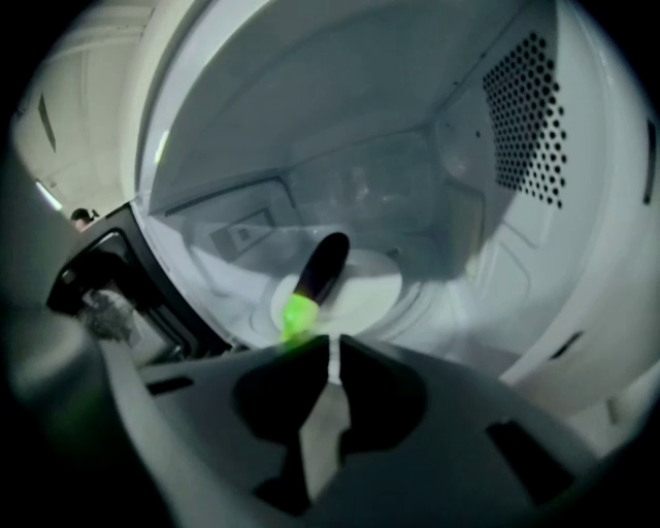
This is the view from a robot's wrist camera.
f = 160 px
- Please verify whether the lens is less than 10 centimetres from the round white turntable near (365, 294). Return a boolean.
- false
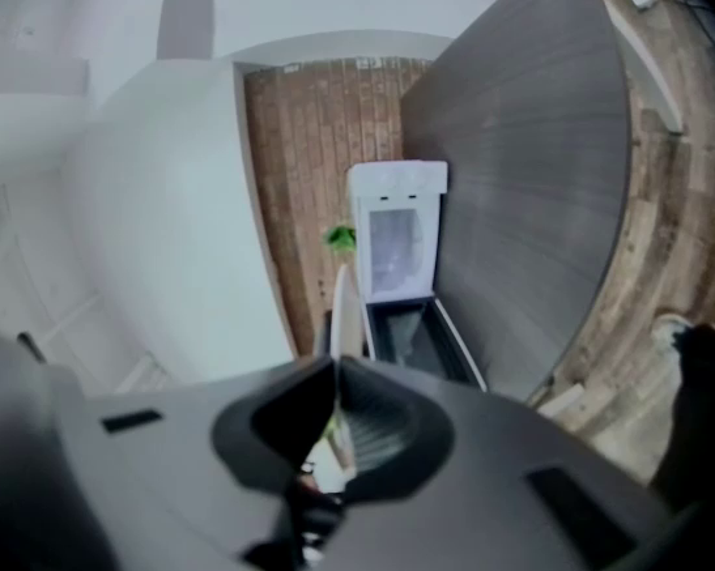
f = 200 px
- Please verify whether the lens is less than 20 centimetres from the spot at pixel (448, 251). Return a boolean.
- false
